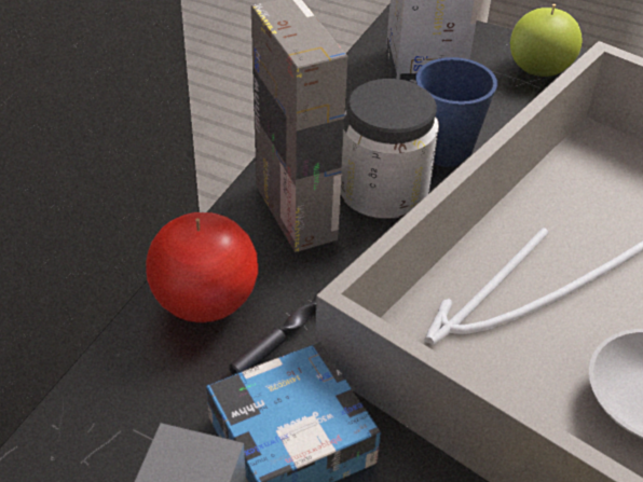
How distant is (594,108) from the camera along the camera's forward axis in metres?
0.874

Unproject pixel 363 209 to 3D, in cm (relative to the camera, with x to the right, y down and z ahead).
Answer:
(3.4, -2.6, 77.6)

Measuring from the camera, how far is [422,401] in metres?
0.608

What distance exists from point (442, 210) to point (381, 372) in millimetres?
145

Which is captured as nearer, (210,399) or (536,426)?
(536,426)

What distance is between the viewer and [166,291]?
2.150 feet

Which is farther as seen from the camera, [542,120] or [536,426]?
[542,120]

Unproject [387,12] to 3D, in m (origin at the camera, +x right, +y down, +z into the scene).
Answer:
(0.072, -0.248, 1.016)

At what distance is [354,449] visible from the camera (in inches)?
23.18

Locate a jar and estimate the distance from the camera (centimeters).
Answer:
(387, 147), 72.7 centimeters

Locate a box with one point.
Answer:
[293,425]

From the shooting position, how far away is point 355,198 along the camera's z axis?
0.773 meters

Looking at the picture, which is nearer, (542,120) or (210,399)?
(210,399)

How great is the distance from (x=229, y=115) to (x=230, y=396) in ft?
4.565

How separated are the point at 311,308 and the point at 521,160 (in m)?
0.233

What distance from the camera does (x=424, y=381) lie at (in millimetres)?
594

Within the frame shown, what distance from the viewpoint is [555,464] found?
55.5cm

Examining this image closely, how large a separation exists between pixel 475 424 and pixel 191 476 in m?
0.179

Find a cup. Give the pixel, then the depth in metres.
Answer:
[457, 115], 0.784 metres

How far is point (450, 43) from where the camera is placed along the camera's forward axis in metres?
0.886
